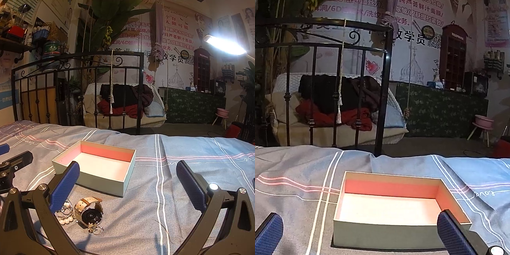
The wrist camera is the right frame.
**Question:** What's the depth of the box at column 386, row 233 in this frame? [meters]
**Answer:** 0.22

**Question:** Which of the spot at pixel column 379, row 190 and the spot at pixel column 356, row 17 is at the greater distance from the camera?
**Answer:** spot at pixel column 356, row 17

**Question:** Quick one: the spot at pixel column 423, row 178 or the spot at pixel column 426, row 138, which is farther out from the camera?
**Answer:** spot at pixel column 426, row 138

**Question:** Figure out whether the spot at pixel column 297, row 66 or the spot at pixel column 345, row 126 is nearer the camera.
**Answer:** spot at pixel column 345, row 126

**Question:** In three-dimensional space, how far apart are the box at column 386, row 233 and the spot at pixel column 435, row 35? [meters]
**Answer:** 3.31

**Question:** What's the camera's distance to the spot at pixel column 435, row 35? [meters]
**Answer:** 2.90

**Question:** How distant is the spot at pixel column 423, row 178 from the spot at pixel column 345, row 126? [meters]
**Answer:** 1.13

**Question:** How far is the spot at pixel column 426, row 138 to the spot at pixel column 379, row 190? [meters]
**Answer:** 2.40

